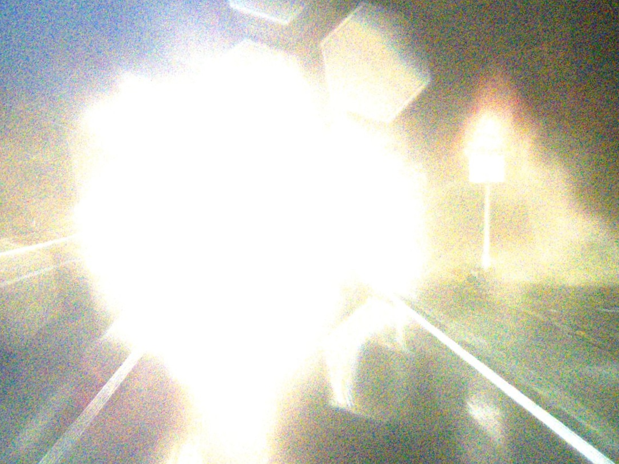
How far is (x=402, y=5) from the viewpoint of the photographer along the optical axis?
29.5 metres

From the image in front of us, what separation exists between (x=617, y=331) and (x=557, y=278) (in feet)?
17.6

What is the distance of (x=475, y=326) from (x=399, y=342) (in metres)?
8.45

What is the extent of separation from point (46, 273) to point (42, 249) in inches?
359

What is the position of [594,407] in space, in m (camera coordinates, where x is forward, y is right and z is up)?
(7.02, 2.18, -1.28)

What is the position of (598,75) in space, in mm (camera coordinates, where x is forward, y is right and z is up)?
(20378, 6483, 3353)

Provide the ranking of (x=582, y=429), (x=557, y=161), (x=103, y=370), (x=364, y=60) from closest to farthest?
(x=582, y=429), (x=103, y=370), (x=557, y=161), (x=364, y=60)

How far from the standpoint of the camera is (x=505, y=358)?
9.15m

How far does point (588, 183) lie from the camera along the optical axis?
1671 cm

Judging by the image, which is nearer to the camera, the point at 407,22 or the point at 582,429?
the point at 582,429

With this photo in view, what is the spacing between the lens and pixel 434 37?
2708 centimetres

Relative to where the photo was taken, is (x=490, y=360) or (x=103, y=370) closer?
(x=103, y=370)

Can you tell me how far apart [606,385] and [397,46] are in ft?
82.3

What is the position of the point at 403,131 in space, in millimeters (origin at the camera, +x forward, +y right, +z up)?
(37058, 3825, 3893)

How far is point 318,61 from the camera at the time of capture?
164 ft

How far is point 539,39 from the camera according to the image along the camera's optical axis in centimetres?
1942

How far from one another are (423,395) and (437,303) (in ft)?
20.8

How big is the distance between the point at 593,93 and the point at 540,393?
1337 centimetres

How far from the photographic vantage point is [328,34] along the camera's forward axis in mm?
52328

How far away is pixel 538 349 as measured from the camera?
9.76 metres

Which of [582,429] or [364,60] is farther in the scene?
[364,60]

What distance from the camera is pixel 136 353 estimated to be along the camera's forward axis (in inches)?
377

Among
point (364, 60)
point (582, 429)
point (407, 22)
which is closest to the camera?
point (582, 429)
